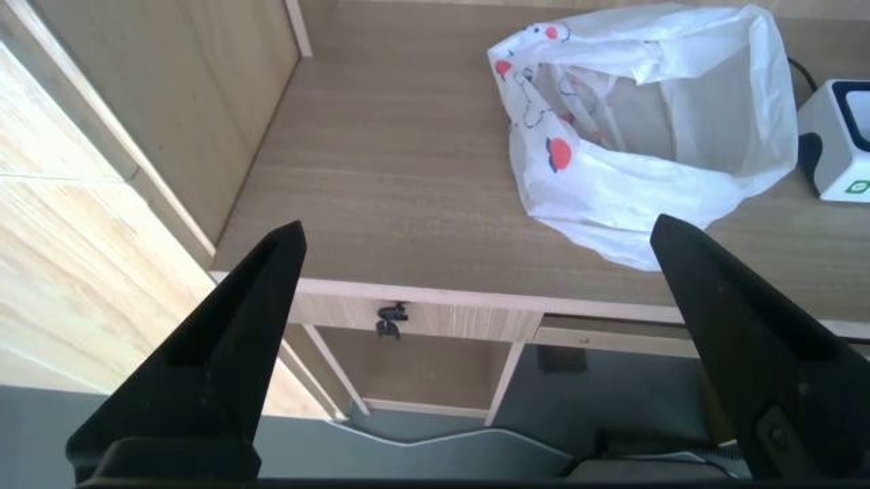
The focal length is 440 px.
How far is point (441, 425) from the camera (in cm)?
100.5
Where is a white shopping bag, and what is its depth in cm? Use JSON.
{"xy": [653, 129], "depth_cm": 49.6}
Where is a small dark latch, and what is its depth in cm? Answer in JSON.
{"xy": [392, 322], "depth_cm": 46.4}
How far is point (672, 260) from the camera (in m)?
0.115
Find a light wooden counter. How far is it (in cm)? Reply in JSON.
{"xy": [394, 177], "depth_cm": 46.6}
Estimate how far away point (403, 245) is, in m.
0.421
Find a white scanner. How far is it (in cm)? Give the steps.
Position in the image: (836, 166)
Opposite edges: (833, 79), (833, 201)
Apparent span = 201 - 79 = 122 px
Physical span ≈ 12.4 cm
Depth = focal length · physical span / apparent span = 440 · 12.4 / 122 = 44.7 cm
